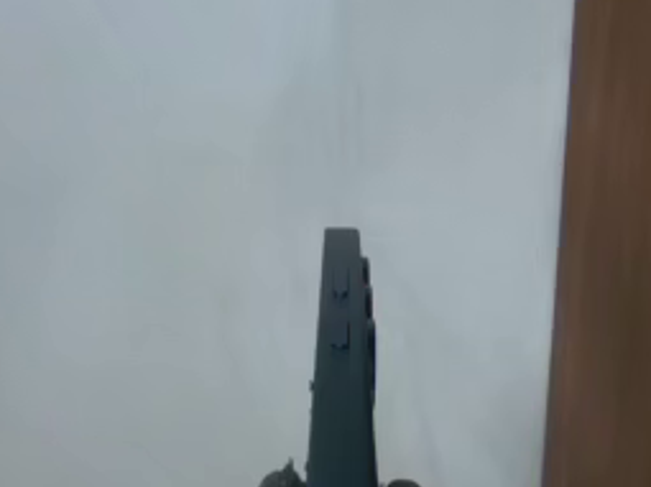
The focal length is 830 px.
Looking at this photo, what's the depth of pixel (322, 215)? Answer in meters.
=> 0.437
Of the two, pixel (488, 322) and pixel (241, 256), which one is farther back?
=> pixel (488, 322)
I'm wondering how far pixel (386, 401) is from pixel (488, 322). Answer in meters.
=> 0.080
